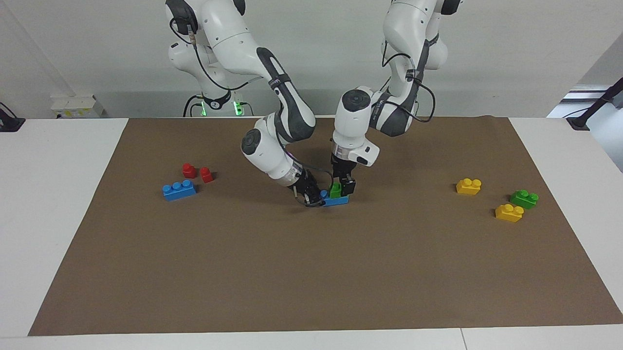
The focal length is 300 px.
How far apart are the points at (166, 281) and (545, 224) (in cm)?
119.3
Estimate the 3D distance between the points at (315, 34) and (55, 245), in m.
1.445
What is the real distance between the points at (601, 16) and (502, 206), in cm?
146.3
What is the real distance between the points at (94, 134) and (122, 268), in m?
0.604
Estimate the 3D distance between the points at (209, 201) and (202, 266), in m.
0.220
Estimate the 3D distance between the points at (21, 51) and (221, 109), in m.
1.295
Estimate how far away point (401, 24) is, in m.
0.749
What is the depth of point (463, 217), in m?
0.983
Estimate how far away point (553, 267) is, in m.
0.896
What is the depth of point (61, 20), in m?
1.480
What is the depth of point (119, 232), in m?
0.932
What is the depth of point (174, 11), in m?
0.766
